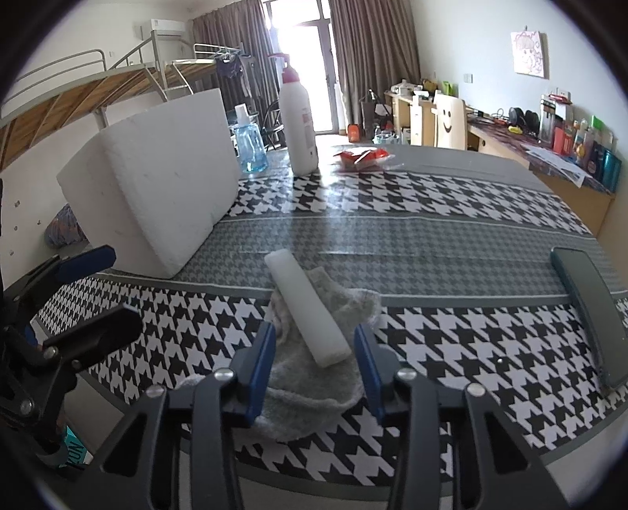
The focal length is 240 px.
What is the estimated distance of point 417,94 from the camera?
4.295ft

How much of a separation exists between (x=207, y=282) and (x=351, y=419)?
0.164 meters

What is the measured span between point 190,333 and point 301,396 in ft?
0.344

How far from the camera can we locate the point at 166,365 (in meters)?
0.142

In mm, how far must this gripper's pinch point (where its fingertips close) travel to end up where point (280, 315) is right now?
33

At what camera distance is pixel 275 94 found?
2.904 meters

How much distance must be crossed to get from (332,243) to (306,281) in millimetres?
63

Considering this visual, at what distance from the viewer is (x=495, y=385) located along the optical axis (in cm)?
10.1

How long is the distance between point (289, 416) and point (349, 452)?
0.121 ft

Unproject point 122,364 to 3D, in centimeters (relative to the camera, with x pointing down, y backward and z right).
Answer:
(8.2, -14.2, -16.2)

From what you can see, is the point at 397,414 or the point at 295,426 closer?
the point at 397,414

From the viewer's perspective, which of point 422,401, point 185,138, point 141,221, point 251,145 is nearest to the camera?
point 422,401

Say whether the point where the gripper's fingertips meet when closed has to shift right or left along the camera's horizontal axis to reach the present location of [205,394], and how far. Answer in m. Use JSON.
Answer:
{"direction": "left", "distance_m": 0.037}

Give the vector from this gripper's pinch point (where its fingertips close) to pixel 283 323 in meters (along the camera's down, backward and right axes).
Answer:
(-0.001, -0.019, -0.021)

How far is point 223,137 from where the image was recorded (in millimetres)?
254

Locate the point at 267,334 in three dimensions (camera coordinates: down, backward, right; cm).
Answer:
(3.0, -10.5, -2.1)

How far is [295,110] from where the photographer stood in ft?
0.921

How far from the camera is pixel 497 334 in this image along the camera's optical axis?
12.5 centimetres

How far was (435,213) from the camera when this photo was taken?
23.4cm

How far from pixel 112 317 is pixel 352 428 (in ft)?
0.413

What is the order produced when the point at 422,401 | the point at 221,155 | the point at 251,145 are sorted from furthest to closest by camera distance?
the point at 251,145
the point at 221,155
the point at 422,401

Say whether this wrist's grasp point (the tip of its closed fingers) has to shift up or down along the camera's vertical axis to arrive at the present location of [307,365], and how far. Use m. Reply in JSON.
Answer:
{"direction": "down", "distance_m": 0.019}

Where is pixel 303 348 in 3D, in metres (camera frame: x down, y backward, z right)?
(0.048, -0.136, -0.006)

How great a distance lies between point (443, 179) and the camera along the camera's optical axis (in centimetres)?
29.5

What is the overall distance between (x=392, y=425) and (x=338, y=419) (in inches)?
2.18

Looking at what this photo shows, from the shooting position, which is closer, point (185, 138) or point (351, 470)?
point (351, 470)

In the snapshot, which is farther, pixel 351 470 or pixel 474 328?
pixel 474 328
